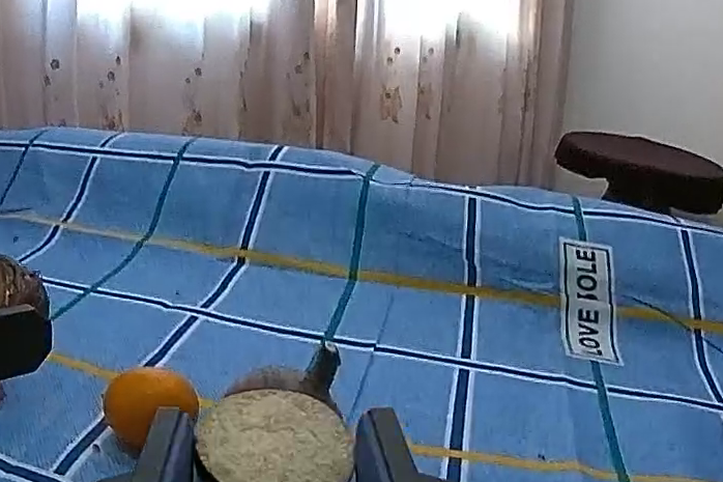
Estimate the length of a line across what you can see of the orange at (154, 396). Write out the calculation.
True span ≈ 3.8 cm
Opposite edges: (108, 425), (184, 378)
Span in pixels = sqrt((184 - 108)^2 + (425 - 378)^2) = 89 px
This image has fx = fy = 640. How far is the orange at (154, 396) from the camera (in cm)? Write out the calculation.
Depth = focal length * true span / span in pixels = 640 * 3.8 / 89 = 27.3 cm
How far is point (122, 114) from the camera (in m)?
1.307
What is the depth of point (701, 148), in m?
1.935
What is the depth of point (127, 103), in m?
1.304
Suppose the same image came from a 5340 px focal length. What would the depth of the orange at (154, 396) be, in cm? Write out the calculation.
Depth = focal length * true span / span in pixels = 5340 * 3.8 / 89 = 228.0 cm
